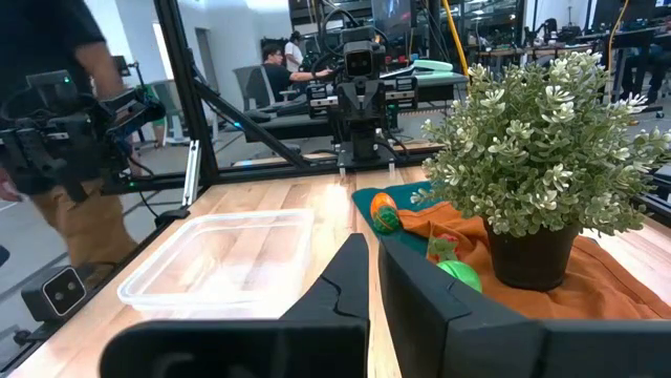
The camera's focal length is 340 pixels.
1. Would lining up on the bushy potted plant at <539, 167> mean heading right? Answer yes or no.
yes
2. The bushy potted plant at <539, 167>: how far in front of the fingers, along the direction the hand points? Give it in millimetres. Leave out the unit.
156
